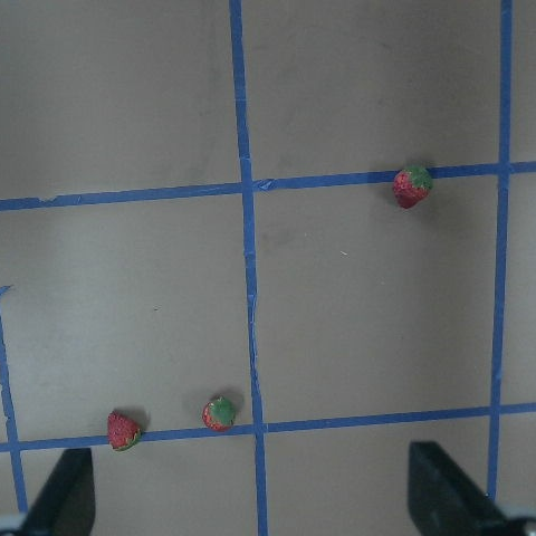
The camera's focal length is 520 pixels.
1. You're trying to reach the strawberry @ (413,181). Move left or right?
Confirmed: right.
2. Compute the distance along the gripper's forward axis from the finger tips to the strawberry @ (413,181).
Looks like 29.9 cm.
